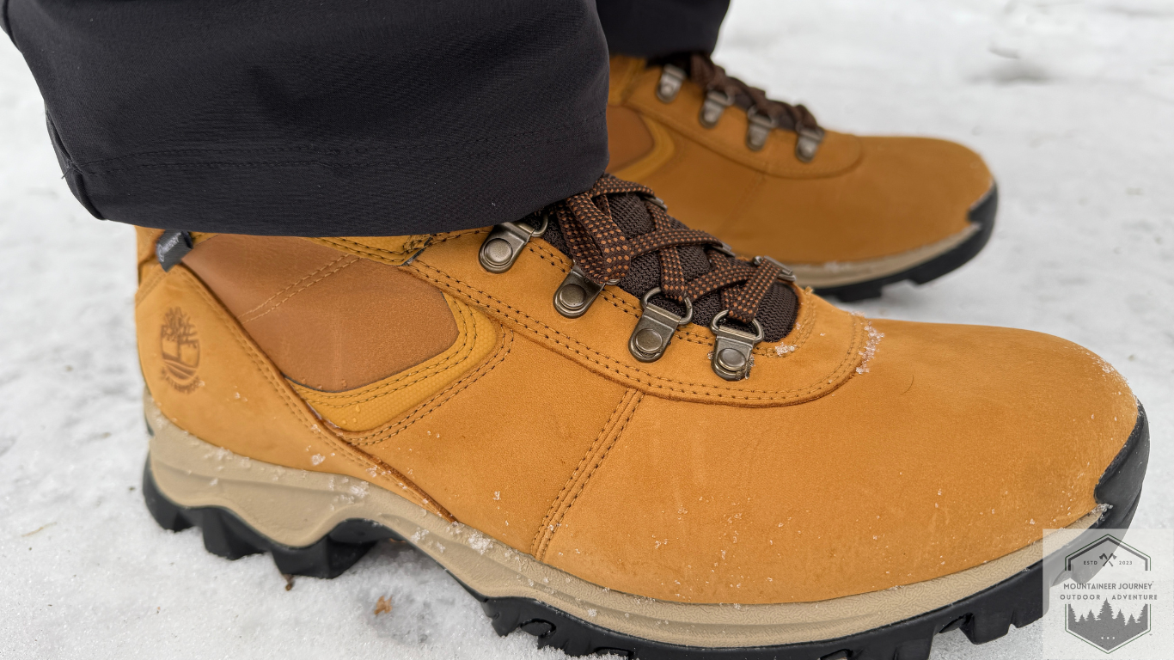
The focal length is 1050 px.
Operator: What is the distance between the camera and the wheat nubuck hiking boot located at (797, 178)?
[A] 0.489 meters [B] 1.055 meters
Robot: [A] 0.489 meters
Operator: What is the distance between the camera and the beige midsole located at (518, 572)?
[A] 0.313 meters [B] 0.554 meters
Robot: [A] 0.313 meters
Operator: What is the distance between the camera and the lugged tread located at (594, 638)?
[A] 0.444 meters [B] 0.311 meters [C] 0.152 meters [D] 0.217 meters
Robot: [B] 0.311 meters
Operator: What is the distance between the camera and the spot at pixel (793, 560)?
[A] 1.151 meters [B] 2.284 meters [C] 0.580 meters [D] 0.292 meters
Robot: [D] 0.292 meters
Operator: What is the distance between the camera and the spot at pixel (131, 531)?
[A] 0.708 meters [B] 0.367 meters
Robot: [B] 0.367 meters
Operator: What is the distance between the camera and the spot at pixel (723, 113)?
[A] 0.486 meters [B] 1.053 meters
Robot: [A] 0.486 meters
